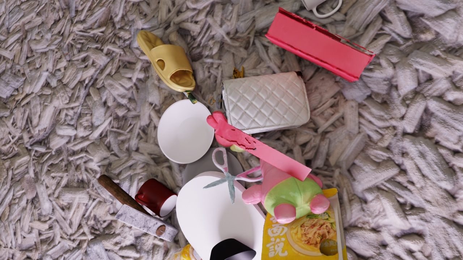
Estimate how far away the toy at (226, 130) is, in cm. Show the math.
Edges: (212, 113), (254, 150)
Physical size ≈ 14.0 cm
Apparent size = √((254 - 212)² + (150 - 113)²) = 56 px
Focal length ≈ 330 px
Depth = focal length × physical size / apparent size = 330 × 14.0 / 56 = 82.5 cm
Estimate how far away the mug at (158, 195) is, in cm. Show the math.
Edges: (141, 186), (174, 208)
Physical size ≈ 10.5 cm
Apparent size = √((174 - 141)² + (208 - 186)²) = 40 px
Depth = focal length × physical size / apparent size = 330 × 10.5 / 40 = 86.6 cm
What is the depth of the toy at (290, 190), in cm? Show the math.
Edges: (260, 169), (329, 205)
Physical size ≈ 17.2 cm
Apparent size = √((329 - 260)² + (205 - 169)²) = 78 px
Depth = focal length × physical size / apparent size = 330 × 17.2 / 78 = 72.8 cm
